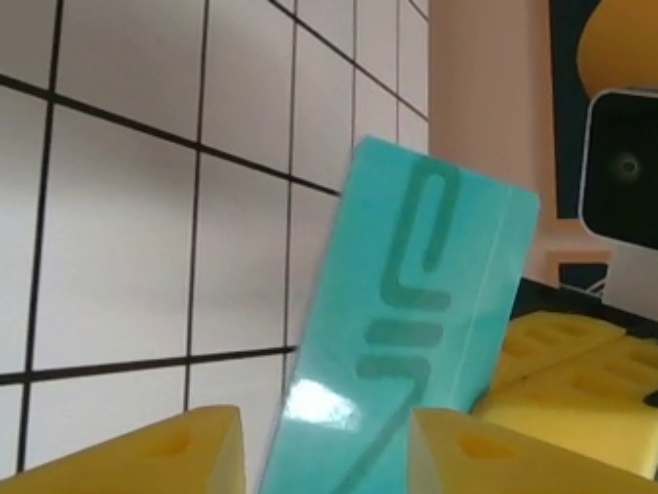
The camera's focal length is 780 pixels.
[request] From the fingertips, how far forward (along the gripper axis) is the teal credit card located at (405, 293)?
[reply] 3.1 centimetres
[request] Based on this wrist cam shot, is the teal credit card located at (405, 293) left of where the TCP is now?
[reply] nope
